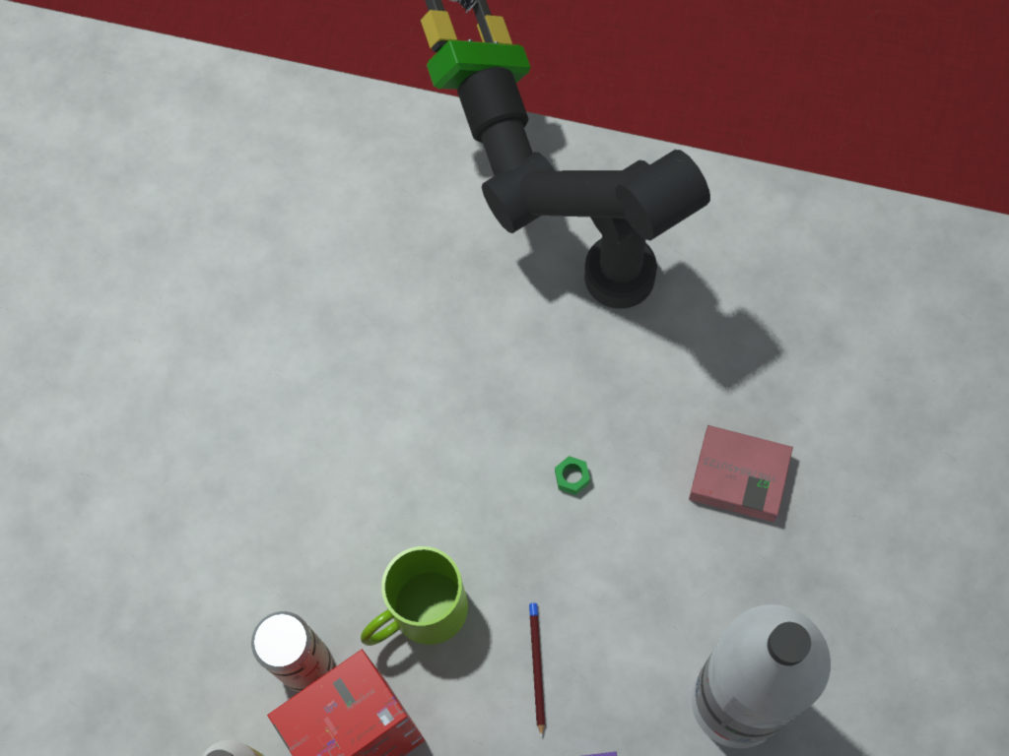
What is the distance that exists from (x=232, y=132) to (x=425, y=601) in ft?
1.92

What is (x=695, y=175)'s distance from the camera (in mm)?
1188

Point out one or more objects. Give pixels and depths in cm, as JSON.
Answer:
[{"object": "can", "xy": [291, 650], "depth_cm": 119.5}, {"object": "nut", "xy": [571, 465], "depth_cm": 137.5}]

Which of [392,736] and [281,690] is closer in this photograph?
[392,736]

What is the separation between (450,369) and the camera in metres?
1.43

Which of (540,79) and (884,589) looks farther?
(540,79)

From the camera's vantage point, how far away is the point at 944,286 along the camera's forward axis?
1.44m

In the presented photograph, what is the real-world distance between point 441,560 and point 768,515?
0.33 meters

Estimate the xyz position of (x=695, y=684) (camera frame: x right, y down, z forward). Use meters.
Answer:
(0.178, 0.287, 1.276)

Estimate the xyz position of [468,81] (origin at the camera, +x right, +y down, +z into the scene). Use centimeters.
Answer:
(-3.6, -29.5, 135.7)

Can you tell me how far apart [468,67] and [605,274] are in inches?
9.99

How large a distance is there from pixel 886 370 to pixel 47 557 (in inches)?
34.41

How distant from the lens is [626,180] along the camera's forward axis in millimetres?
1201

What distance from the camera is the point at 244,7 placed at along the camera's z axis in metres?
2.70

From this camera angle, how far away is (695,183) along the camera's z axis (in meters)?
1.19

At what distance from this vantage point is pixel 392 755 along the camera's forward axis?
1.25 m

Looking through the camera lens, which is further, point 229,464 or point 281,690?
point 229,464

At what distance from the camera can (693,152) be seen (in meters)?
1.51
